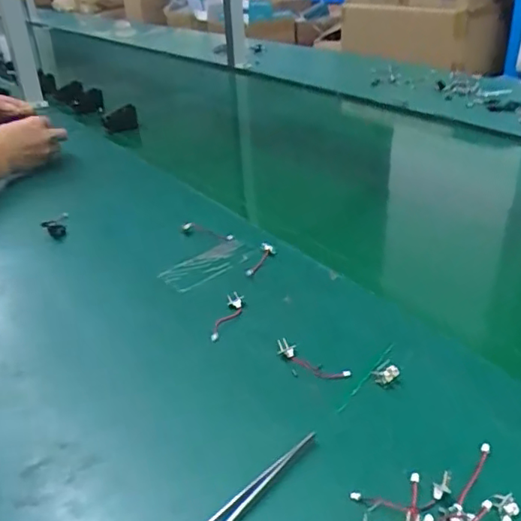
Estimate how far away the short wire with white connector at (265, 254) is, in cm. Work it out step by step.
Edges: (269, 244), (250, 277)
True span: about 3.8 cm
Span in the image = sqrt((269 - 250)^2 + (277 - 244)^2) = 38 px
Focal length: about 550 px
Depth = focal length * true span / span in the image = 550 * 3.8 / 38 = 55.0 cm
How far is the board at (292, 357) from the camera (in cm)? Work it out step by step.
Edges: (277, 341), (349, 377)
True span: about 6.3 cm
Span in the image = sqrt((349 - 277)^2 + (377 - 341)^2) = 80 px
Depth = focal length * true span / span in the image = 550 * 6.3 / 80 = 43.3 cm
